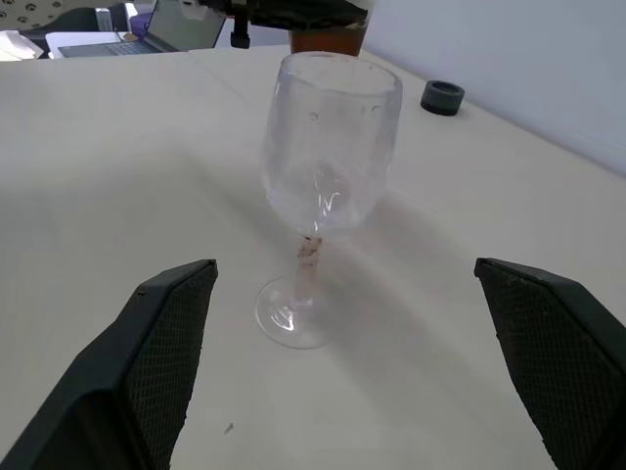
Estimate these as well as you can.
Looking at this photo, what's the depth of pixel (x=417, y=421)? It's roughly 9 inches from the lens.
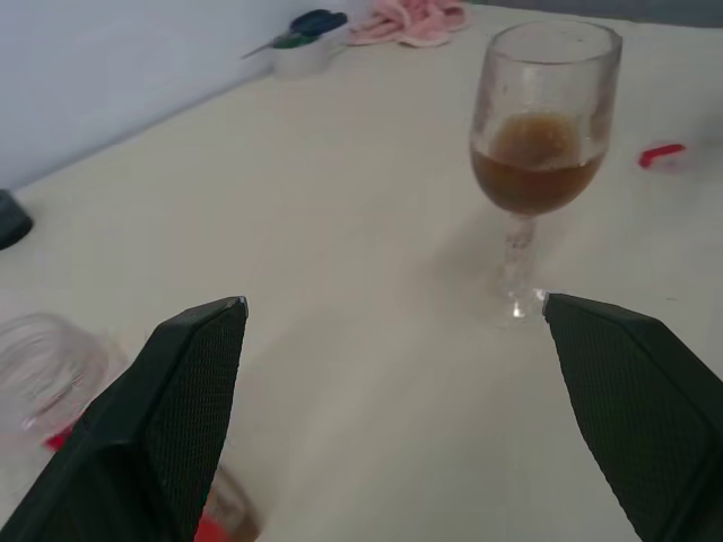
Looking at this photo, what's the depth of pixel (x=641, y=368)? It's roughly 3 inches from the lens.
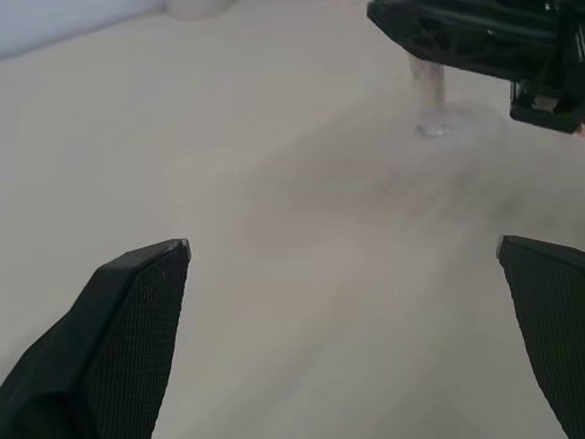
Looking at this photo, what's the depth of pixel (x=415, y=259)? It's roughly 10 inches from the lens.
